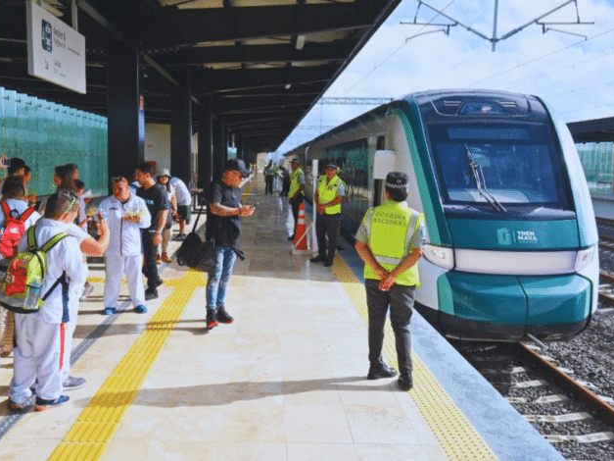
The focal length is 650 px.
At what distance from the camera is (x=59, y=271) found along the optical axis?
4268 millimetres

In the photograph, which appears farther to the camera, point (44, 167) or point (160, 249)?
point (44, 167)

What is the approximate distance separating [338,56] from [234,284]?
22.4ft

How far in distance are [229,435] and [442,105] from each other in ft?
15.2

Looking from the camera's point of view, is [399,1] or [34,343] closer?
[34,343]

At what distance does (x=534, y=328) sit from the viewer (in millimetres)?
6007

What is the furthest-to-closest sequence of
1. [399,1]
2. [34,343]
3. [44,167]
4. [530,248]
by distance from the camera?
1. [44,167]
2. [399,1]
3. [530,248]
4. [34,343]

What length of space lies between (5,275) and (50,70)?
10.4 feet

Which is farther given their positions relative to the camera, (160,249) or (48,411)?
(160,249)

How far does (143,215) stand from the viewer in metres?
6.81

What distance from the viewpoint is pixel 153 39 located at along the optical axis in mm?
10475

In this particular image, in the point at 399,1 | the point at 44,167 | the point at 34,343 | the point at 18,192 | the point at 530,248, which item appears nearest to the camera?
the point at 34,343

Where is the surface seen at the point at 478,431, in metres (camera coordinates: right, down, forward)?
(1.14, 1.33, 4.31)

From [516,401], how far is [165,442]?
351cm

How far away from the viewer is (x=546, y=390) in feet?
20.6

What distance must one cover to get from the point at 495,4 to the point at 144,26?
25.7 feet

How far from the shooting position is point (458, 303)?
6.07m

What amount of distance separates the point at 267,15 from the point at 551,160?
581 centimetres

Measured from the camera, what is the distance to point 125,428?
4160 mm

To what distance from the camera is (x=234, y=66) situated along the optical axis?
1634 cm

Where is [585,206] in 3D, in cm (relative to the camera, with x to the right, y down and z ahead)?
(284, -25, 659)

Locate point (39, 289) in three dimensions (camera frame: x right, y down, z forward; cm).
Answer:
(-168, 37, 416)

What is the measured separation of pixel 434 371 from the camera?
547cm
